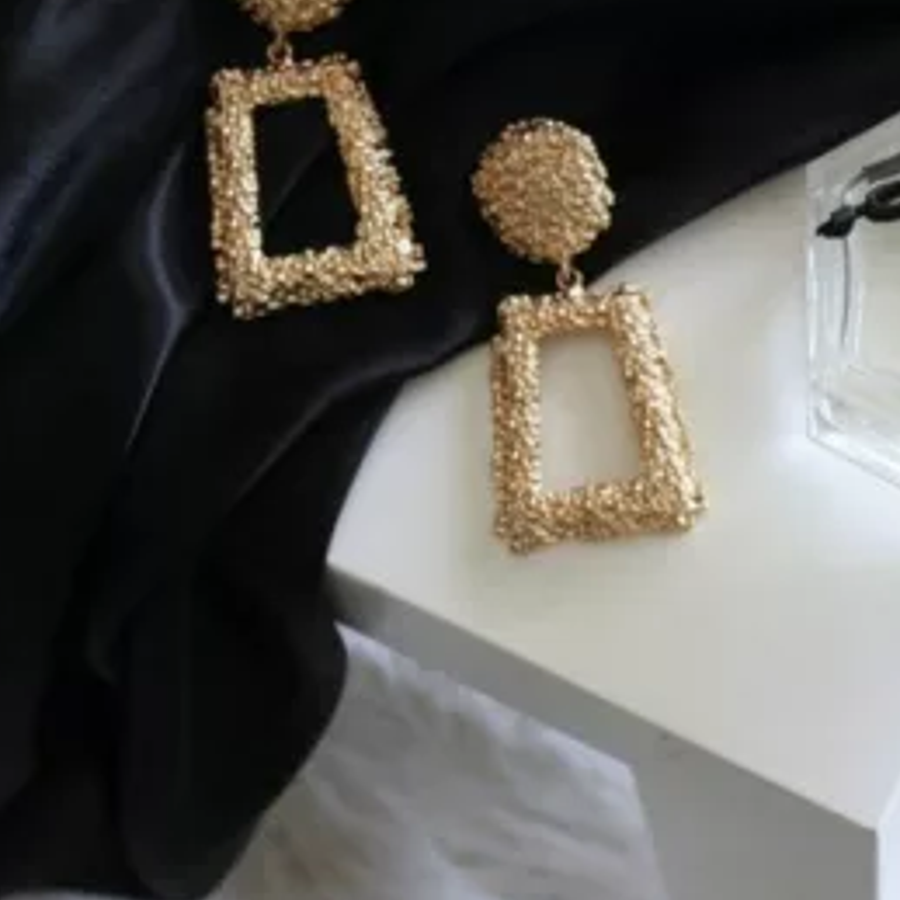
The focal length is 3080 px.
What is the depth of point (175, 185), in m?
0.532
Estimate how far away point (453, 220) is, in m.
0.535
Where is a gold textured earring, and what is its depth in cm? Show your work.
Location: (554, 231)
Endpoints: (529, 119), (606, 540)
Apparent size = √((606 − 529)² + (540 − 119)²) = 428 px
Actual size ≈ 7.3 cm
Depth = focal length × actual size / apparent size = 3080 × 7.3 / 428 = 52.5 cm
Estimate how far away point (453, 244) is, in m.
0.533
